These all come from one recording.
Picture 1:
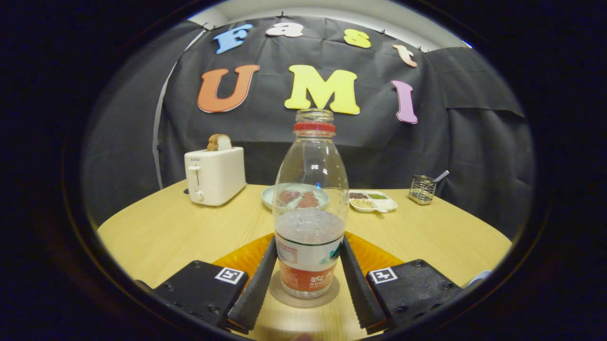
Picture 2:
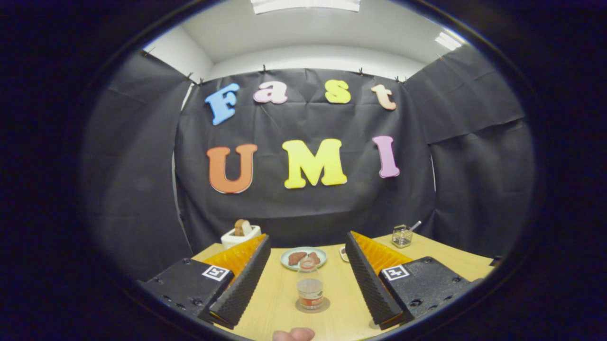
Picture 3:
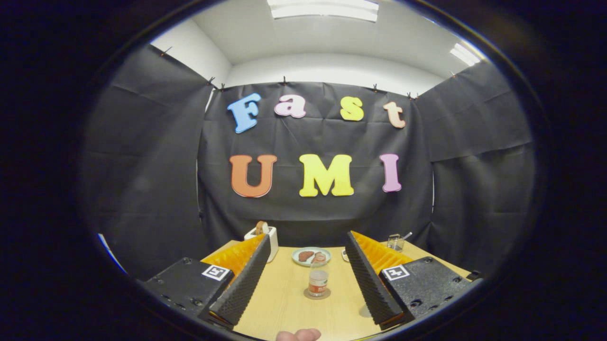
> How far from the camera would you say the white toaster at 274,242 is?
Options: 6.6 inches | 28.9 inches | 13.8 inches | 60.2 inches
28.9 inches
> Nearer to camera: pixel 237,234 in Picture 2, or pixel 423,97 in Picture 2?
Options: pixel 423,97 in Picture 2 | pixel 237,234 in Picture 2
pixel 237,234 in Picture 2
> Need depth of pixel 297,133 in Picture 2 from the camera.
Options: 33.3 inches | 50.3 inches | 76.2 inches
33.3 inches
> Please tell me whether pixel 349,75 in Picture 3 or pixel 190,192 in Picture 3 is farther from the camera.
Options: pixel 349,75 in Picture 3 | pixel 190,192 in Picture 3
pixel 349,75 in Picture 3
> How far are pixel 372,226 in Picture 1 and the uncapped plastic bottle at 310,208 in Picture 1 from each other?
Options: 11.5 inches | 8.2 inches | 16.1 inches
11.5 inches
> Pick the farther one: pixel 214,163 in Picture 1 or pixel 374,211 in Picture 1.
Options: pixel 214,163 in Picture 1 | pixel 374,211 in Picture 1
pixel 374,211 in Picture 1
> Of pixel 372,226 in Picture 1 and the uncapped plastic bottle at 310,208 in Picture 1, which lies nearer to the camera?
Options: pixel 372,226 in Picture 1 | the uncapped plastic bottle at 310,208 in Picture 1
the uncapped plastic bottle at 310,208 in Picture 1
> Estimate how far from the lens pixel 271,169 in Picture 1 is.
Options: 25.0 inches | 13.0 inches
25.0 inches
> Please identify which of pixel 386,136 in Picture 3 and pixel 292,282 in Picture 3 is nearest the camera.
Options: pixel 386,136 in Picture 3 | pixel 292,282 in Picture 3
pixel 292,282 in Picture 3
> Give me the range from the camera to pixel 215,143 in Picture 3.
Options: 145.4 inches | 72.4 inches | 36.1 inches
36.1 inches
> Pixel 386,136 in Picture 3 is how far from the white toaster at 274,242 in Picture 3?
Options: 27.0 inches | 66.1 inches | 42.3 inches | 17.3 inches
42.3 inches
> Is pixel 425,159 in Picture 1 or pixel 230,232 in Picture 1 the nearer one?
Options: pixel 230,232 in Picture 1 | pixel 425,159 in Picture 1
pixel 230,232 in Picture 1
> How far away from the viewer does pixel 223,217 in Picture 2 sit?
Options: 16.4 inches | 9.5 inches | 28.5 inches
28.5 inches
